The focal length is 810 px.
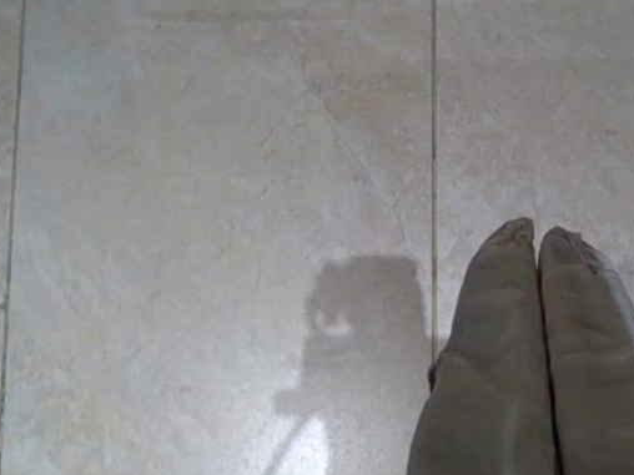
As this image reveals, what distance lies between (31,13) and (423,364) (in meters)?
0.425

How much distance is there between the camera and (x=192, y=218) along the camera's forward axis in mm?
676

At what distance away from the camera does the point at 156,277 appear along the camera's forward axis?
67.2 centimetres

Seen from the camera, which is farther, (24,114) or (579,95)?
(24,114)

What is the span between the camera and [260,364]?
25.47 inches

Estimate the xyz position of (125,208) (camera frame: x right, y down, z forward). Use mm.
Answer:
(-147, -21, 686)

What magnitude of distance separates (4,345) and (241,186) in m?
0.222

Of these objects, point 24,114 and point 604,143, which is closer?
point 604,143

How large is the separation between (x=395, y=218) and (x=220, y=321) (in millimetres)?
158

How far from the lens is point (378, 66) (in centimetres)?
67.4

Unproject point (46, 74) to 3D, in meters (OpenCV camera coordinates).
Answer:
(-0.211, -0.129, 0.716)

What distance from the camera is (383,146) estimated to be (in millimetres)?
662

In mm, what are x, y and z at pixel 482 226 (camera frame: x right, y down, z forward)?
(131, -10, 644)

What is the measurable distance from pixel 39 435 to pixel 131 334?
0.344ft

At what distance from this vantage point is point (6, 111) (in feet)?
2.347

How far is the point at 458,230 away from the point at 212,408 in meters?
0.235

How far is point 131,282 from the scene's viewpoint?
0.675m

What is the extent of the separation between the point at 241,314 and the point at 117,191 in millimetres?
140

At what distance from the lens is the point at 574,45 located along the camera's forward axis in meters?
0.651

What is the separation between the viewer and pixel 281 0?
2.285ft

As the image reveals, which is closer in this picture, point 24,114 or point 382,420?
point 382,420
